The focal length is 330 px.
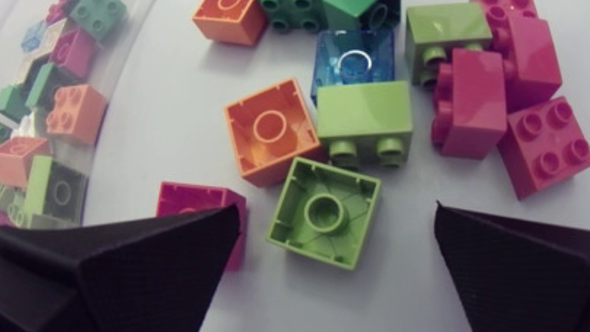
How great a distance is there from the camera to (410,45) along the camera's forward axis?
0.12 m

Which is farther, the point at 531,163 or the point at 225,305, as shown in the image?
the point at 225,305

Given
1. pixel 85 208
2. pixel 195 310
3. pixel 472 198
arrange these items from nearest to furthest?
pixel 195 310, pixel 472 198, pixel 85 208

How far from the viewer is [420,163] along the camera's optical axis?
126 mm

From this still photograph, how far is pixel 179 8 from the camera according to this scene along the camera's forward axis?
192 millimetres

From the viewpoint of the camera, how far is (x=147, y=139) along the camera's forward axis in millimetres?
166

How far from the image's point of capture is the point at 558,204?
10.4 cm

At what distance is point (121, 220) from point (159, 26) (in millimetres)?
124

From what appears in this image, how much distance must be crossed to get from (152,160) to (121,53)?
82mm

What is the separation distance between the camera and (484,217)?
3.06 inches

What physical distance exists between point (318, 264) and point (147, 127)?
115 mm

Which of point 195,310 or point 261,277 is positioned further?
point 261,277

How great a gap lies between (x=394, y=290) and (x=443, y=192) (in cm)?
4.3

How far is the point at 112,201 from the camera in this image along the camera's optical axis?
6.35 inches

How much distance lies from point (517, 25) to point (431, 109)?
0.05m

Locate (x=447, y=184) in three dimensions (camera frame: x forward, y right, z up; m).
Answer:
(0.121, 0.060, -0.008)

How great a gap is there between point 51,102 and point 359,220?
157 millimetres

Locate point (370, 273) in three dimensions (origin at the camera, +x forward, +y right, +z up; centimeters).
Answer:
(12.0, 2.8, -4.2)

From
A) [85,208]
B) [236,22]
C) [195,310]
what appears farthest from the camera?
[85,208]

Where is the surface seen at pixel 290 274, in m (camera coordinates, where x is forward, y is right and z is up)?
(0.128, -0.002, -0.044)

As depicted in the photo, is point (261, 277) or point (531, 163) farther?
point (261, 277)

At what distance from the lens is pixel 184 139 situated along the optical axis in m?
0.16

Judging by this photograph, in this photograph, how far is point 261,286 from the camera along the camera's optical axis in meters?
0.13
